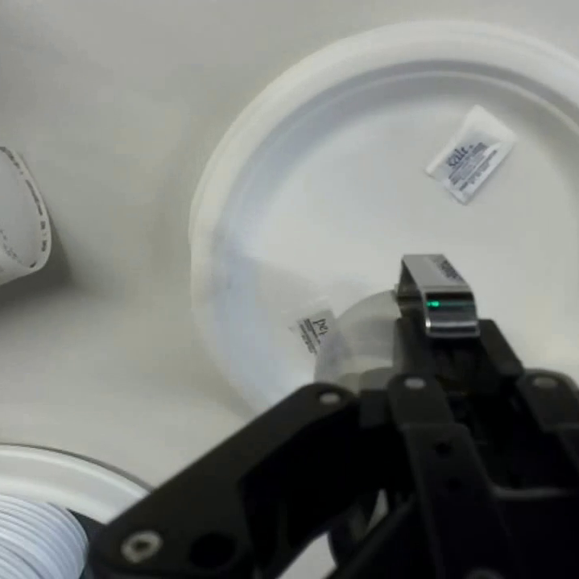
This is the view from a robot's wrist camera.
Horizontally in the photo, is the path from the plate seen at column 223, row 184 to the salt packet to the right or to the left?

right

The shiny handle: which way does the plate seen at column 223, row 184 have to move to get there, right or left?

right

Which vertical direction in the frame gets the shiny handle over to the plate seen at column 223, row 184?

up

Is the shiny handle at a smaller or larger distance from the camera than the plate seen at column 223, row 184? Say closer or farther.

closer

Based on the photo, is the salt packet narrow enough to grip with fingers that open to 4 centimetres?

yes

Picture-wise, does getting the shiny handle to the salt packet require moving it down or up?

up

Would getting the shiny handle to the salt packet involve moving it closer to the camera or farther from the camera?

farther

